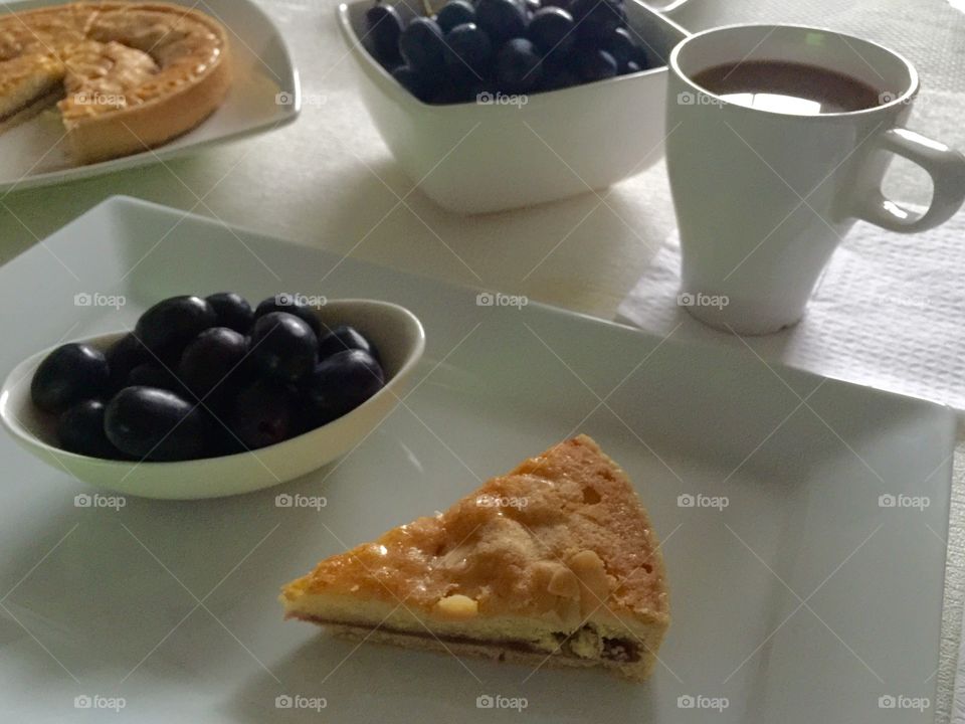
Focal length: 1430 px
When the surface at (825, 358) and the slice of tart near (510, 571) are compared by camera distance, the farther is the surface at (825, 358).
The segment joining the slice of tart near (510, 571) and the surface at (299, 613) has a length of 0.056 metres.
The surface at (299, 613) appears at a camera distance of 0.372 metres.
